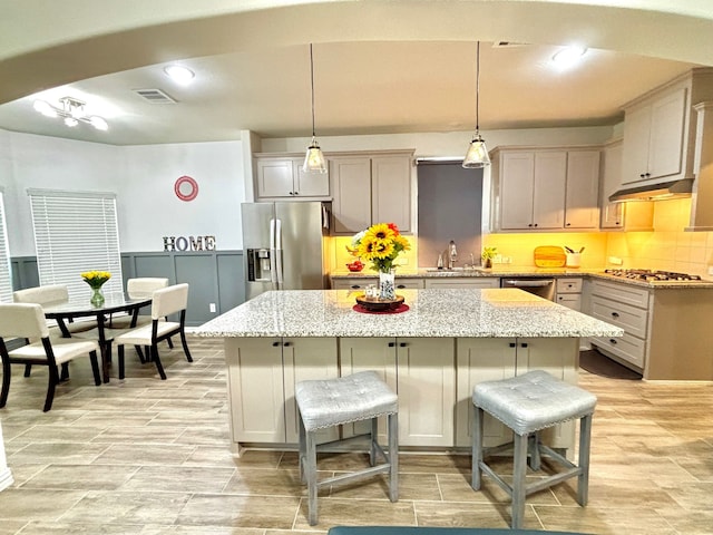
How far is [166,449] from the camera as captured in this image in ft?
7.41

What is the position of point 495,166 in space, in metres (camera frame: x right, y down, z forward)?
(1.74, -1.26, 4.38)

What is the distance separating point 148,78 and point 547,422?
11.7ft

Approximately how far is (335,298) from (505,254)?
9.23 feet

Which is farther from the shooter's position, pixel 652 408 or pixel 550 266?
pixel 550 266

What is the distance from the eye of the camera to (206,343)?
4.48 meters

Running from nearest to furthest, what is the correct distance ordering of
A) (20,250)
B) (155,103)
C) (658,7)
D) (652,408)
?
(658,7), (652,408), (155,103), (20,250)

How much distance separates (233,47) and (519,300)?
2290mm

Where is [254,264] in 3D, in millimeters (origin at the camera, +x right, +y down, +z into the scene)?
(-1185, -32, 4066)

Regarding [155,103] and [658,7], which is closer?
[658,7]

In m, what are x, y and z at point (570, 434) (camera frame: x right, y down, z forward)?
(1.24, 0.97, 2.03)

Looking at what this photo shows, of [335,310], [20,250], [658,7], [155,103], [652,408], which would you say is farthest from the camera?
[20,250]

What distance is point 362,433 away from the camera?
2.14m

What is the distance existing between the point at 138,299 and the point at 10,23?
277 cm

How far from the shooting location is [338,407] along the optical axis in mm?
1616

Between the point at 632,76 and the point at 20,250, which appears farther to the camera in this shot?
the point at 20,250

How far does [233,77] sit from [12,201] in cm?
344

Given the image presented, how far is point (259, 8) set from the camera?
4.22 feet

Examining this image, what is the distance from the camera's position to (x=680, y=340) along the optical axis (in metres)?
3.10

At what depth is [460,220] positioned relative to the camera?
4590 millimetres

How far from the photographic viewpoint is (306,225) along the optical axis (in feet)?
12.9

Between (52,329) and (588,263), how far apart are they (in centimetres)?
627

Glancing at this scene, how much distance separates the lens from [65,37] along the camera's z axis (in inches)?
53.2
